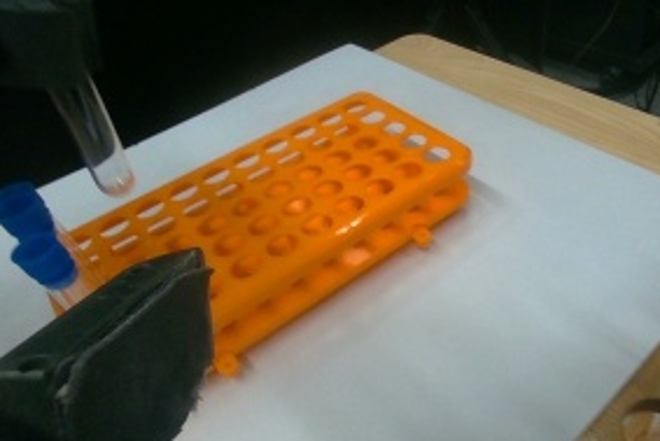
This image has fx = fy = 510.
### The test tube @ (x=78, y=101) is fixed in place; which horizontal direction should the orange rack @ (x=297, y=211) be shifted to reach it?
left

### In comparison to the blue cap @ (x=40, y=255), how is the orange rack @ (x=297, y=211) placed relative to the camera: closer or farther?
farther

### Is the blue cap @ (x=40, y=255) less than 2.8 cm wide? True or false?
True.

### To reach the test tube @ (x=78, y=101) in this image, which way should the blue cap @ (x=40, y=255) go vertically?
up

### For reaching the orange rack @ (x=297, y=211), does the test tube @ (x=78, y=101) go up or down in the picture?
down

